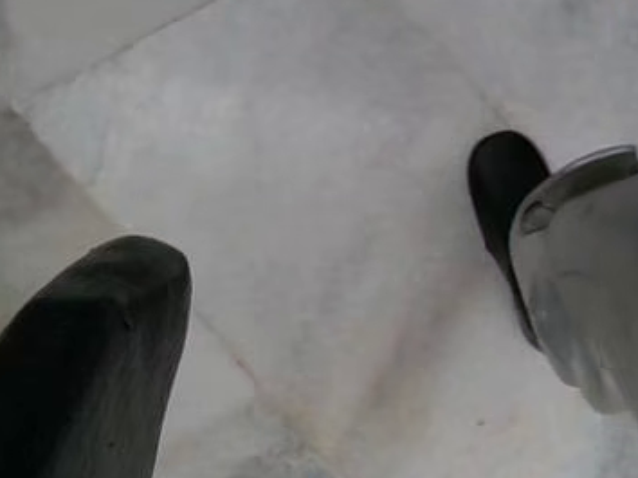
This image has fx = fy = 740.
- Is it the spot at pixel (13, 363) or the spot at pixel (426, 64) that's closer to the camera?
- The spot at pixel (13, 363)
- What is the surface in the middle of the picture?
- It is a marble-look floor.
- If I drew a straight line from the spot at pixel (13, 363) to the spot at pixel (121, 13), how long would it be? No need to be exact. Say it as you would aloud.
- Sixty-three centimetres
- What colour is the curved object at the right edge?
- Shiny grey
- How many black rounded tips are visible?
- There are two black rounded tips.
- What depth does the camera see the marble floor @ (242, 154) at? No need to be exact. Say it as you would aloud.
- Sixty-four centimetres
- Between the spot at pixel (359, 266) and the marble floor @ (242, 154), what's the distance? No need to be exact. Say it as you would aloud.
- Fourteen centimetres
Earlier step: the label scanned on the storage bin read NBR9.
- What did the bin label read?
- NBR9
